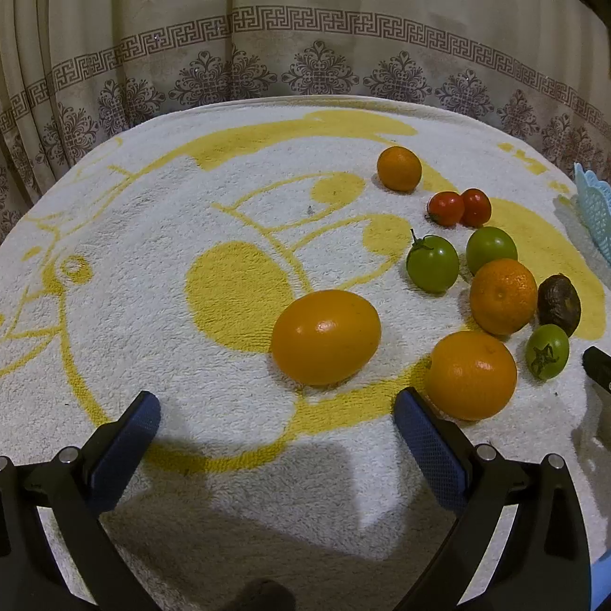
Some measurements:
teleop here, will the large oval orange fruit fit between the pads at 0.87 inches open? Return a boolean.
Answer:
false
How far is the round orange at pixel x=471, y=374 away from the patterned curtain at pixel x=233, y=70? (in inches) A rough figure will do.
Answer:
21
What's the range from the camera to the large oval orange fruit? (in inches) A rough figure will do.
Answer:
4
The round orange or the patterned curtain: which one is nearer the camera?
Answer:
round orange
